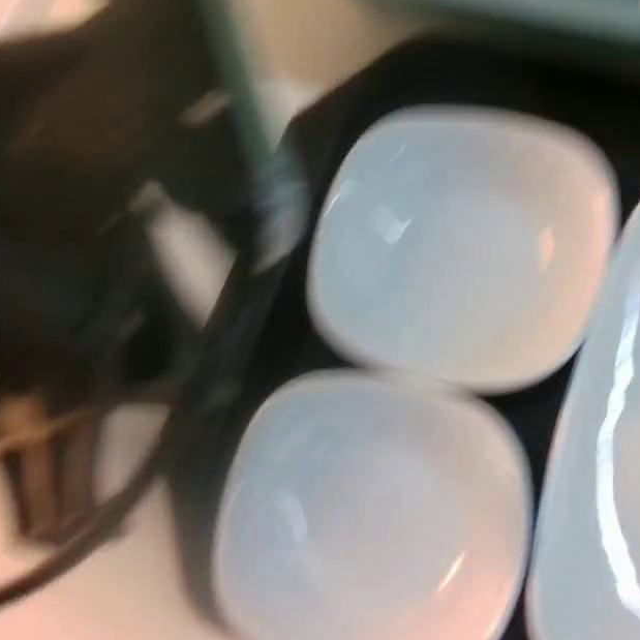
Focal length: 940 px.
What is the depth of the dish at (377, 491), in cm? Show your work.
True span ≈ 13.6 cm
Edges: (222, 501), (525, 564)
Span in pixels = √((525 − 222)² + (564 − 501)²) = 309 px
Distance from the camera = focal length × true span / span in pixels = 940 × 13.6 / 309 = 41.4 cm
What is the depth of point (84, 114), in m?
0.24
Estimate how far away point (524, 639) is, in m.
0.39
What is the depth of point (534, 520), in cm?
39.8
